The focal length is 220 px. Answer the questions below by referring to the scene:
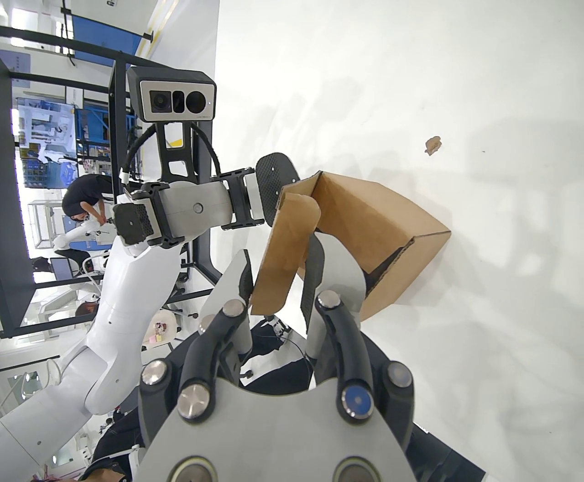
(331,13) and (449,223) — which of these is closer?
(449,223)

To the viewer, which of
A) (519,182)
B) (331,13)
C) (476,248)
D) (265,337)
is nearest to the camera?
(519,182)

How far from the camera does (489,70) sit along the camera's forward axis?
0.140m

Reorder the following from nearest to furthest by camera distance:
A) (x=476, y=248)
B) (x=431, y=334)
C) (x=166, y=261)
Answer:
1. (x=476, y=248)
2. (x=431, y=334)
3. (x=166, y=261)

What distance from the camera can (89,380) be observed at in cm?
30.4

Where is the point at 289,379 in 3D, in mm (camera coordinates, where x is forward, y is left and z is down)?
(856, -14, 548)

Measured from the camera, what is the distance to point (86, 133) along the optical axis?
2471 millimetres

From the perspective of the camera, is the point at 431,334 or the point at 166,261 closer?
the point at 431,334

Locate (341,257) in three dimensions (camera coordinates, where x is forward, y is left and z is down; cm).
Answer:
(9.8, -2.5, 0.8)

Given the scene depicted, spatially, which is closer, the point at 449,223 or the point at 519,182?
the point at 519,182

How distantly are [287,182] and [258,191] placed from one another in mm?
30

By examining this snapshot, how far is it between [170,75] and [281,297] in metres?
0.197

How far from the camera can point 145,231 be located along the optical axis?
0.137 m

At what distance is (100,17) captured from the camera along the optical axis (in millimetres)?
2060

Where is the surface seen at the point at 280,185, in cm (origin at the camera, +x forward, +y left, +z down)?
(17.8, 0.5, -4.3)

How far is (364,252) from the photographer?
0.143 meters

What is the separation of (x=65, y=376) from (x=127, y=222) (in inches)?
14.27

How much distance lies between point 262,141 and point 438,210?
10.39 inches

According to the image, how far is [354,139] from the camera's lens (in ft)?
0.746

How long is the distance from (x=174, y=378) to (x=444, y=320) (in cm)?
20.1

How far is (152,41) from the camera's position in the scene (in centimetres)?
251.1

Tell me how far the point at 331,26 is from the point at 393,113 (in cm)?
14.1

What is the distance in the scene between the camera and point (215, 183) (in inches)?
7.61
